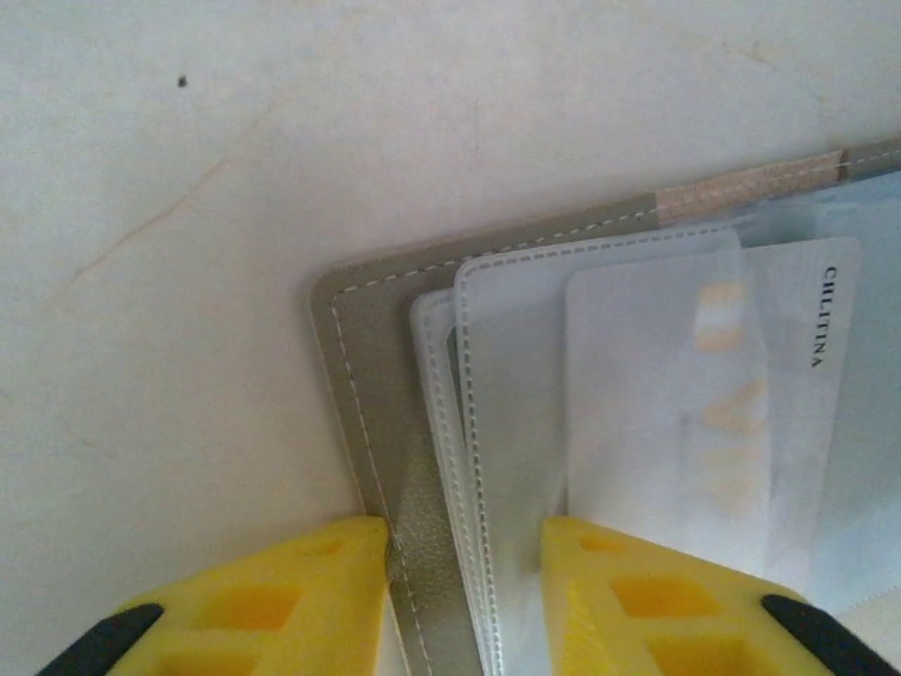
- Left or right: which lateral move takes the gripper toward the white credit card seen at 676,424?
- right
- So, is the card holder seen at 369,382 more than 20 millimetres away from the straight line the gripper's pointing along?
- yes
- To narrow the gap to the white credit card seen at 676,424, which vertical direction should the gripper move in the picture?
- up
